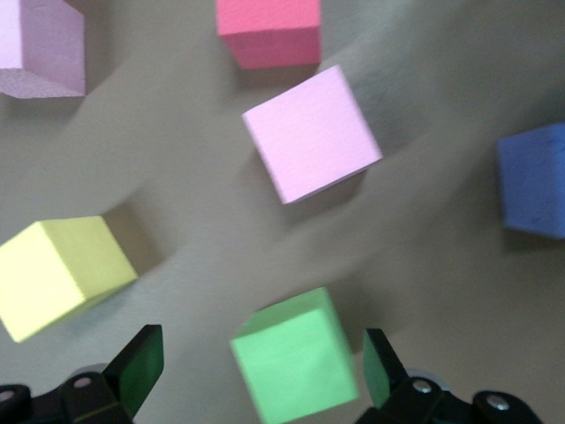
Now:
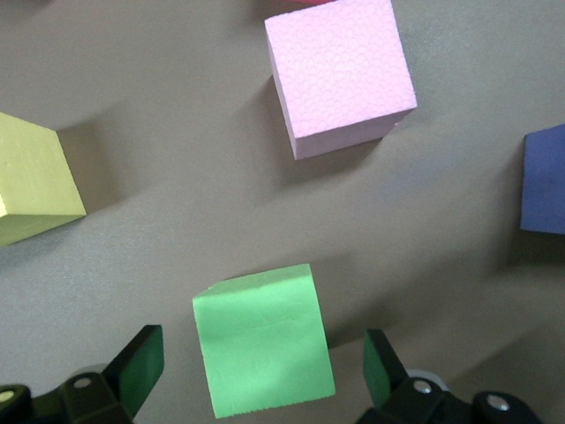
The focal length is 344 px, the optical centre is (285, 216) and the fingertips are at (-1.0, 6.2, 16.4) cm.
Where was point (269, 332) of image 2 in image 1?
[296, 355]
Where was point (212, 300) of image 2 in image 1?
[249, 334]
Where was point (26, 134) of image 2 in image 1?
[82, 228]
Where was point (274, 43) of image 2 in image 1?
[255, 130]
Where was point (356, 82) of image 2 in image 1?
[326, 148]
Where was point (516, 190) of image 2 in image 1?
[496, 189]
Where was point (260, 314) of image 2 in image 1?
[287, 342]
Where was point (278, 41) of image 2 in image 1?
[258, 128]
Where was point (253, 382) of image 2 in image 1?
[291, 395]
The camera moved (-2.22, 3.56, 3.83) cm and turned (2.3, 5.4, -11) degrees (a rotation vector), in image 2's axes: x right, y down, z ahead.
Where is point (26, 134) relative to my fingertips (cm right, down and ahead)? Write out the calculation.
In image 1: (82, 228)
Lens distortion: small
With the camera's turn undone = (82, 228) rotated by (-2.3, -5.4, 11) degrees = (36, 198)
Disparity in y = 198 - 134 = 64 px
Pixels from centre = 198 - 216 = -18 px
Depth = (focal length * move down - pixels from centre * move ahead) / disparity = (344 * 3.56 - (-18) * 3.83) / 64 = (1224.64 - (-68.94)) / 64 = 1293.58 / 64 = 20.2 cm
Right of the camera: about -15.4 cm
Down from the camera: about -4.8 cm
Offset = (right, down, depth) - fingertips = (-15.4, -4.8, 20.2) - (-1.0, 6.2, 16.4) = (-14.4, -11.0, 3.8) cm
Would closing now pinch that exact spot? no
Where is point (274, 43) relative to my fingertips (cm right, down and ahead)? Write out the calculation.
In image 1: (255, 130)
Lens distortion: small
With the camera's turn undone = (255, 130) rotated by (-2.3, -5.4, 11) degrees = (238, 136)
Disparity in y = 136 - 43 = 93 px
Pixels from centre = 136 - 216 = -80 px
Depth = (focal length * move down - pixels from centre * move ahead) / disparity = (344 * 3.56 - (-80) * 3.83) / 93 = (1224.64 - (-306.4)) / 93 = 1531.04 / 93 = 16.5 cm
Right of the camera = (x - centre x) * depth / focal length = (274 - 285) * 16.5 / 344 = -0.5 cm
Down from the camera = (y - centre y) * depth / focal length = (43 - 216) * 16.5 / 344 = -8.3 cm
Offset = (right, down, depth) - fingertips = (-0.5, -8.3, 16.5) - (-1.0, 6.2, 16.4) = (0.5, -14.5, 0.1) cm
Would closing now pinch that exact spot? no
